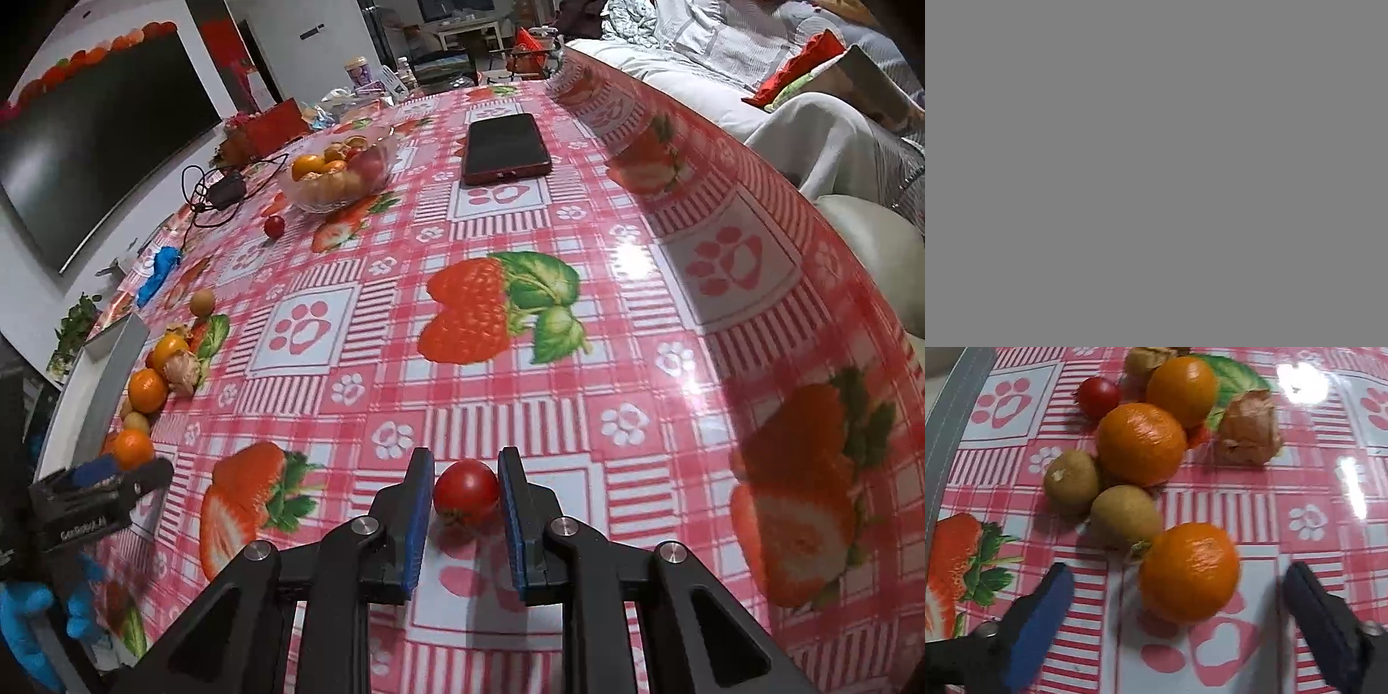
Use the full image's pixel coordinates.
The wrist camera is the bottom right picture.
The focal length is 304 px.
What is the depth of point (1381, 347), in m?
0.202
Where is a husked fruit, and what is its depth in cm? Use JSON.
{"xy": [1248, 432], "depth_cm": 13.1}
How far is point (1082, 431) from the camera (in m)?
0.154
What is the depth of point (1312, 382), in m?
0.173
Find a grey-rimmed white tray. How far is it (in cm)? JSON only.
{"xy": [934, 455], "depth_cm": 12.2}
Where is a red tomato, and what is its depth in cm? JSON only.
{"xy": [1100, 396], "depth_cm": 14.4}
